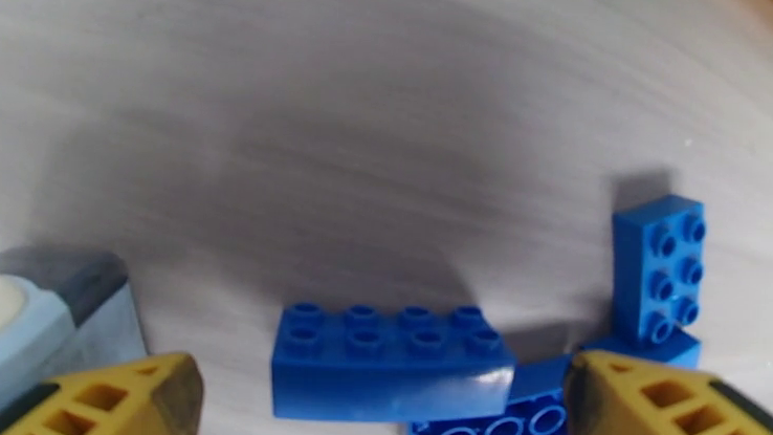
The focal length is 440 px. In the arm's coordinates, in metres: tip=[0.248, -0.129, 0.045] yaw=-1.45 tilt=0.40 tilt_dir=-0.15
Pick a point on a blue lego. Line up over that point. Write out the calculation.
Blue lego: pixel (358, 364)
Going straight down, the gripper lands at: (379, 374)
Gap right in the picture ≈ -0.005 m
Gap up in the picture ≈ 0.003 m
Picture right, in the arm's axes = (cos(yaw), sin(yaw)) = (cos(-1.45), sin(-1.45)) = (0.121, -0.993)
Picture up, in the arm's axes = (-sin(yaw), cos(yaw)) = (0.993, 0.121)
Move = gap right × picture right + gap up × picture up = -0.005 × (0.121, -0.993) + 0.003 × (0.993, 0.121) = (0.002, 0.005) m
Goal = tip + move = (0.248, -0.129) + (0.002, 0.005) = (0.250, -0.124) m
Distance to move = √(0.002² + 0.005²) = 0.005 m
Lined up to begin with (within 0.02 m)? 0.005 < 0.02, so yes
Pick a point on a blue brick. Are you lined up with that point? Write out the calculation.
Blue brick: pixel (658, 236)
Going straight down, the gripper lands at: (379, 374)
Gap right in the picture ≈ 0.089 m
Gap up in the picture ≈ 0.027 m
Picture right, in the arm's axes = (cos(yaw), sin(yaw)) = (cos(-1.45), sin(-1.45)) = (0.121, -0.993)
Picture up, in the arm's axes = (-sin(yaw), cos(yaw)) = (0.993, 0.121)
Move = gap right × picture right + gap up × picture up = 0.089 × (0.121, -0.993) + 0.027 × (0.993, 0.121) = (0.038, -0.085) m
Goal = tip + move = (0.248, -0.129) + (0.038, -0.085) = (0.286, -0.214) m
Distance to move = √(0.038² + (-0.085)²) = 0.093 m
Lined up (within 0.02 m)? 0.093 ≥ 0.02, so no
